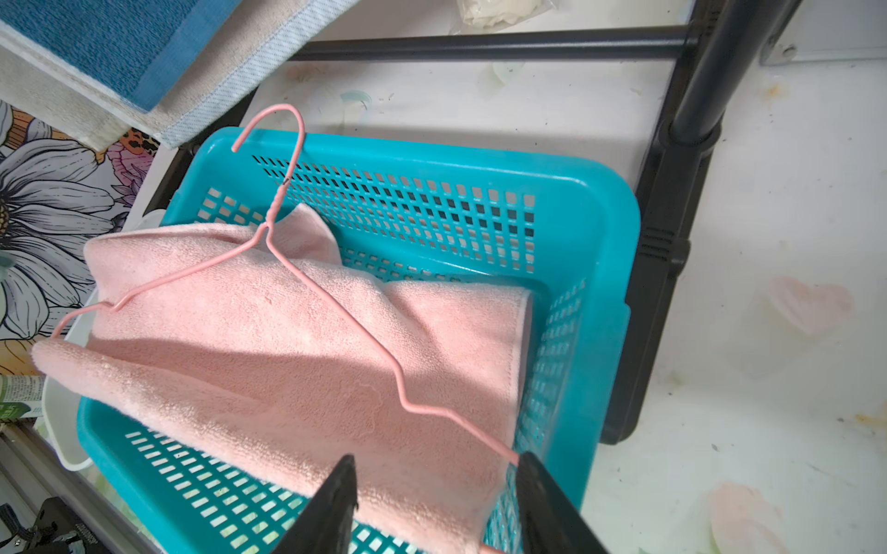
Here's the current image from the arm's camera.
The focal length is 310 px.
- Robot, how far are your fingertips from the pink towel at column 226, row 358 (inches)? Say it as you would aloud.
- Nine inches.
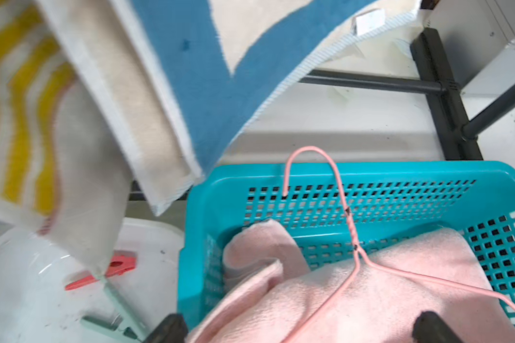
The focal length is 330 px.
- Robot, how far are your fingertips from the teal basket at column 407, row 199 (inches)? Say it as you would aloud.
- Eleven inches.
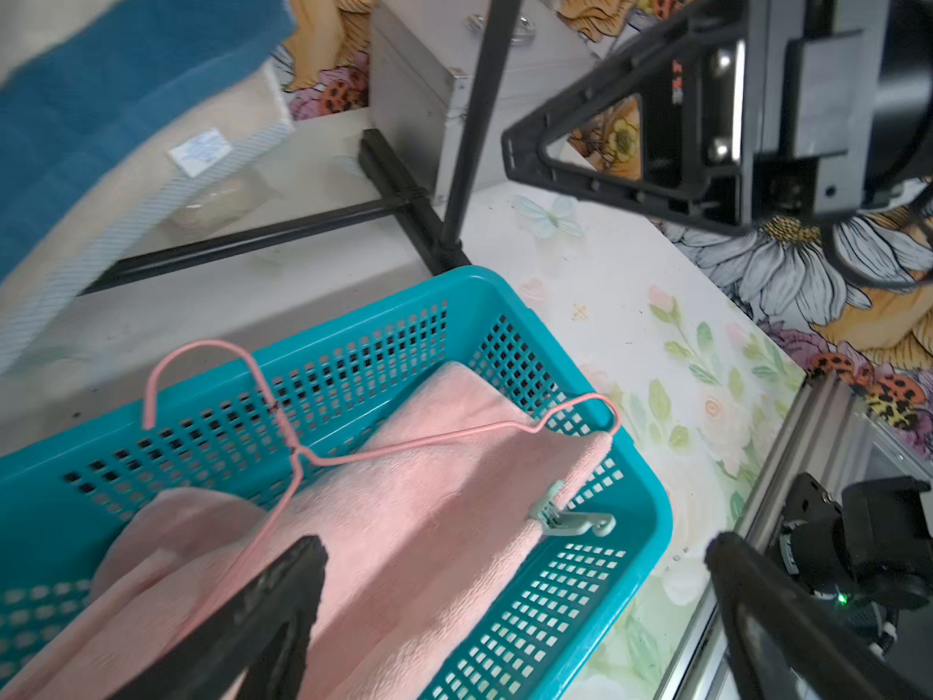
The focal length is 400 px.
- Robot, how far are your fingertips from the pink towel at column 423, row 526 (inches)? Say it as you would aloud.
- Nine inches.
